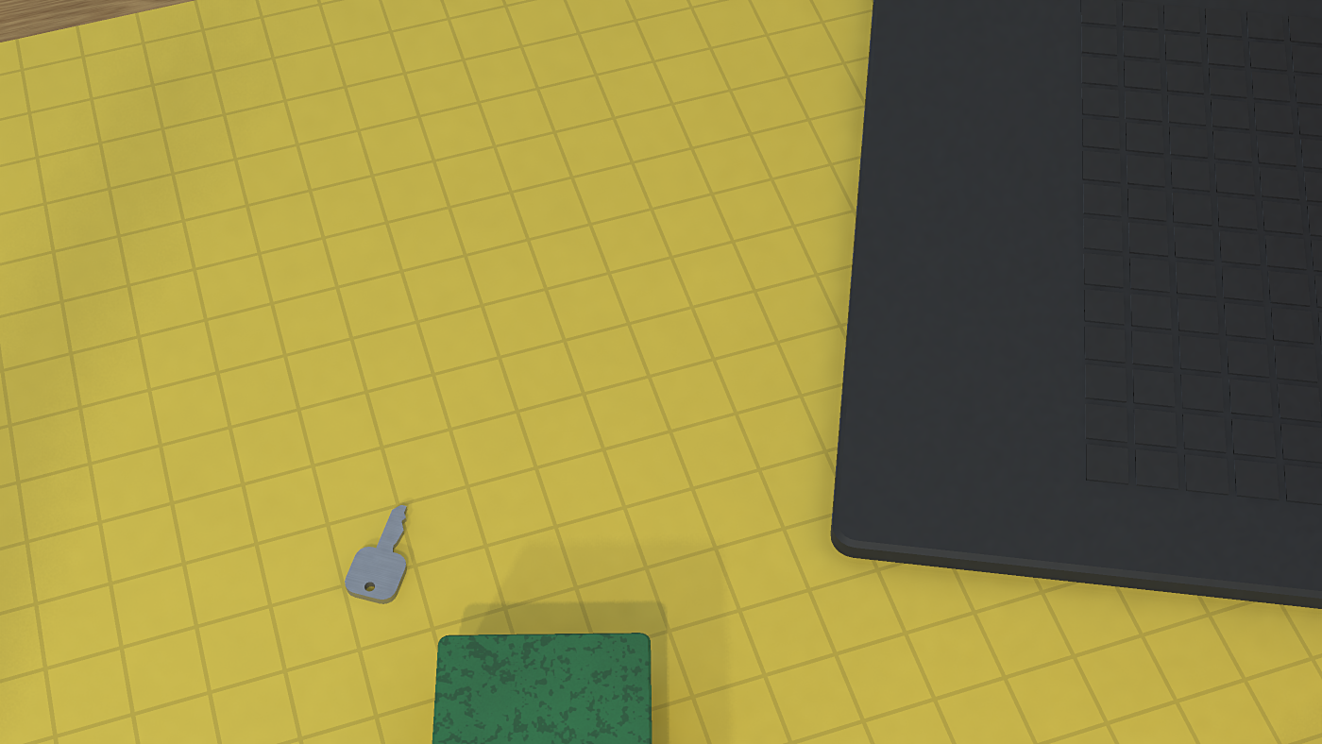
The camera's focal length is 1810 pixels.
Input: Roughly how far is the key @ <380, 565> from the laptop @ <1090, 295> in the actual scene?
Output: 30.8 cm
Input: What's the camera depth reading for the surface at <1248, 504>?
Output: 69.2 cm
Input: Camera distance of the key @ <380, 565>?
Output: 68.5 cm
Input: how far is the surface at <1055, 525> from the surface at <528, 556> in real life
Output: 20.0 cm
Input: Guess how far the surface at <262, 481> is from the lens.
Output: 71.0 cm
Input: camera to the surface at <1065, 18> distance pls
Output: 83.8 cm
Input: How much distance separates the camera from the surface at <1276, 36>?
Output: 83.0 cm
